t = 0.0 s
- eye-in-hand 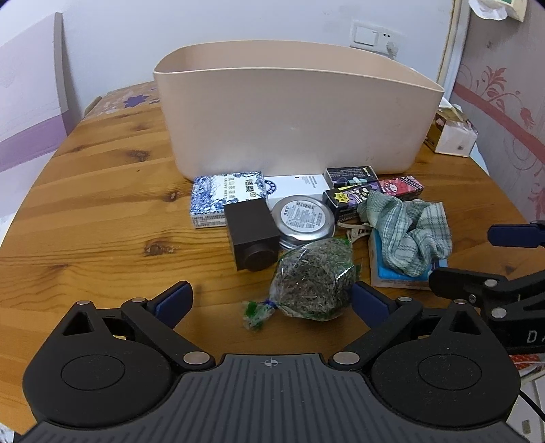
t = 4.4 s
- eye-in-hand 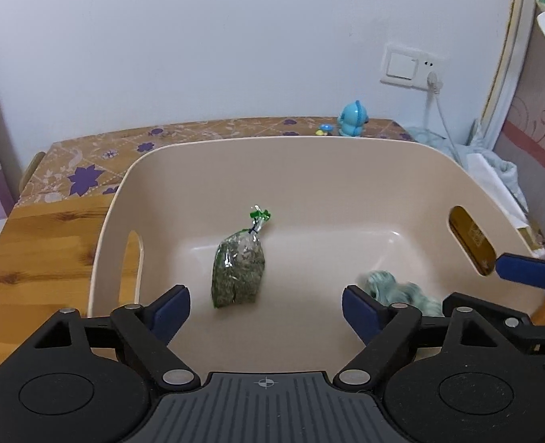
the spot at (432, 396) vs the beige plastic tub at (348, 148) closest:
spot at (432, 396)
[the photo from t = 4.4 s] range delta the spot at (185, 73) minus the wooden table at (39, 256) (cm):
19.1
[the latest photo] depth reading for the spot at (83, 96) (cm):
43.3
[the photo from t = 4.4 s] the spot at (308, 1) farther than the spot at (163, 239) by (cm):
15.0
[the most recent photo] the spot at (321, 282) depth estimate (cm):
28.6
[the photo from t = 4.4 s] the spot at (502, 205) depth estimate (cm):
29.8
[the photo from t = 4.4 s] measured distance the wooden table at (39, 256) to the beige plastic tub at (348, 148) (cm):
36.3
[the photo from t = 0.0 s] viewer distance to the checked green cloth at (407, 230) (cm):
17.0
